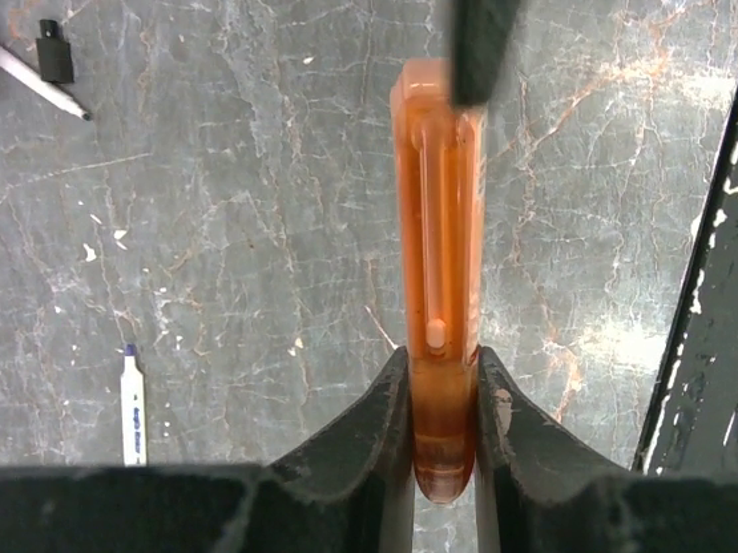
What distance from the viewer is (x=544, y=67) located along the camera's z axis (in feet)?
0.95

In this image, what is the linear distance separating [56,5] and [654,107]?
33.9 cm

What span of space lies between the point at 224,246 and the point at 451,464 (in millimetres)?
275

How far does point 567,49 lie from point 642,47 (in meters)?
0.04

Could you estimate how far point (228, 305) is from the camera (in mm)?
365

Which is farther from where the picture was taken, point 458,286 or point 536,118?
point 536,118

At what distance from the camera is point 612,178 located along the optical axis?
0.29 meters

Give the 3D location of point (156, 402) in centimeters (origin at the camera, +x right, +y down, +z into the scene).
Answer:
(-13.5, 8.1, 39.2)

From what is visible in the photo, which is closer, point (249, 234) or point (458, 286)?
point (458, 286)

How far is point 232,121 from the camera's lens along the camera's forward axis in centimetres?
34.2

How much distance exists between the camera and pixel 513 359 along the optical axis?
323mm

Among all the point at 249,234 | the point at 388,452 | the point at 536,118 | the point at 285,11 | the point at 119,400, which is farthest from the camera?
the point at 119,400

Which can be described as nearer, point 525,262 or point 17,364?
point 525,262

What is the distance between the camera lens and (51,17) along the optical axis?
36.0cm

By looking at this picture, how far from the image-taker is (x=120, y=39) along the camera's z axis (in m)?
0.35

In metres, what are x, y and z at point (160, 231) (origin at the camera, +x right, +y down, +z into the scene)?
(-0.123, -0.027, 0.368)

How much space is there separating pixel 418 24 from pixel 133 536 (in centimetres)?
31.0

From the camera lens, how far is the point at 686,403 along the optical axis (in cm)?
30.0

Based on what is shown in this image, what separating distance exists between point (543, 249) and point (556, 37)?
0.11m

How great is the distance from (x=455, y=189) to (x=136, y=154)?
0.32m

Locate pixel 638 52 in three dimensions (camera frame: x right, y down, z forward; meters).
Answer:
(0.137, -0.114, 0.276)

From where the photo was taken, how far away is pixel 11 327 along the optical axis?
41.1 cm

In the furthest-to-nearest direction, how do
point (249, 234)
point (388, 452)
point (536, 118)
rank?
point (249, 234) → point (536, 118) → point (388, 452)
